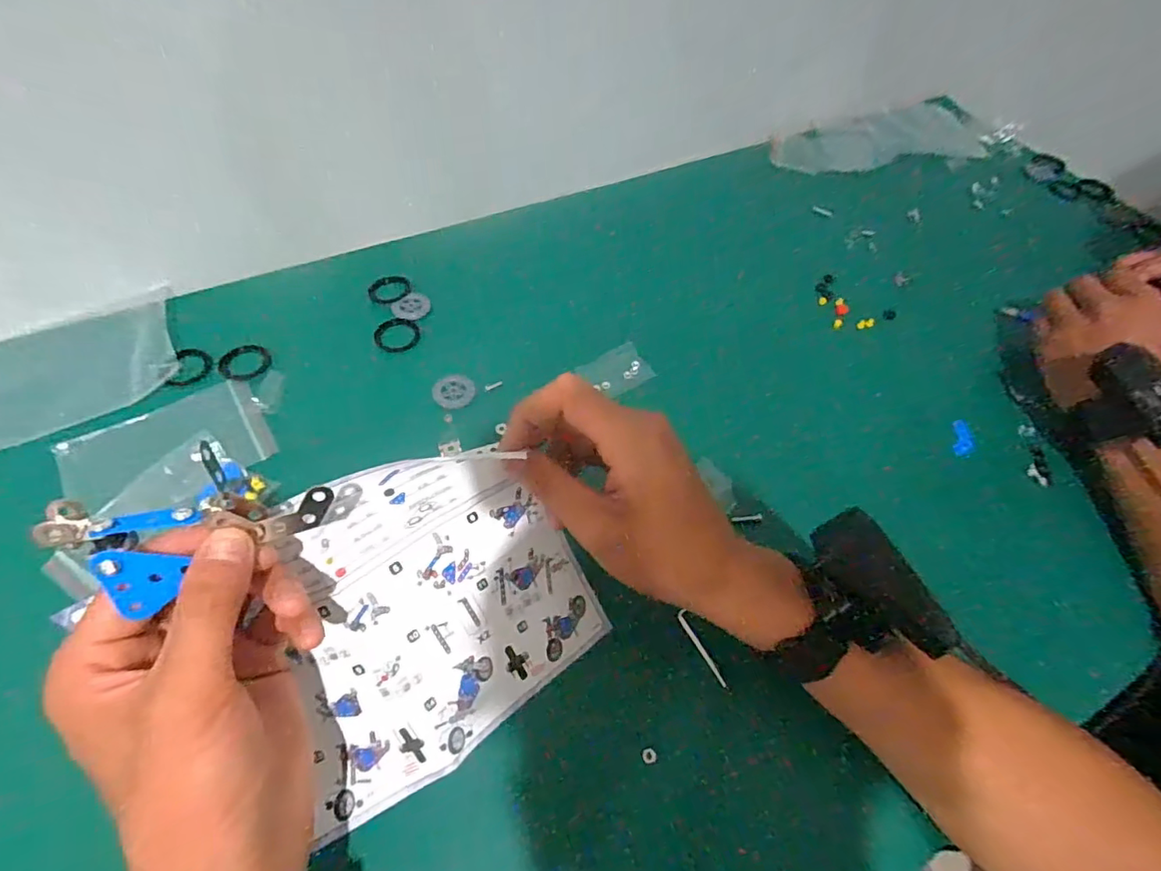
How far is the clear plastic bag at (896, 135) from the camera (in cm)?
63.4
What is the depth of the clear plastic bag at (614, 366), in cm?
44.9
